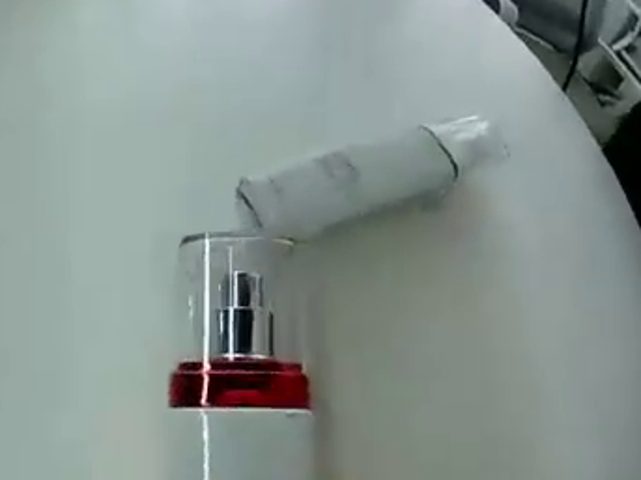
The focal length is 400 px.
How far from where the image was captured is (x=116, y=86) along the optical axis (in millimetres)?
183

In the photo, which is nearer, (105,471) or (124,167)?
(105,471)

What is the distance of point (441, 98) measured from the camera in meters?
0.21

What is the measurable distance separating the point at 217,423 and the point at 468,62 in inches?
10.69

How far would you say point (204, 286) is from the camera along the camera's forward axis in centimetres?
10.2

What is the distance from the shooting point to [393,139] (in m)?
0.15

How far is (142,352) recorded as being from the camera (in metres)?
0.12

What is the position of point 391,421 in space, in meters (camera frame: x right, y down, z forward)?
(0.027, 0.060, 0.125)

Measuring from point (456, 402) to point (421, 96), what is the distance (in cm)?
16.1

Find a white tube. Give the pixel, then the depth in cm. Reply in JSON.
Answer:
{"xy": [361, 178], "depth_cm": 13.8}

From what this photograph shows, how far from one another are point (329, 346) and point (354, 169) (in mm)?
62

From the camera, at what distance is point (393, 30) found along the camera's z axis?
247mm

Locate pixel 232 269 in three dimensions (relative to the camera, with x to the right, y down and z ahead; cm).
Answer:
(-2.3, 0.8, 10.3)

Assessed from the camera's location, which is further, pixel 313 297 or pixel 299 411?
pixel 313 297

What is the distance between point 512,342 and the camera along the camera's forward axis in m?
0.15

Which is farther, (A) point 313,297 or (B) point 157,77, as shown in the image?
(B) point 157,77

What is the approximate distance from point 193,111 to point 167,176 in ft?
0.14

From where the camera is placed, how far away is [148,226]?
144 mm
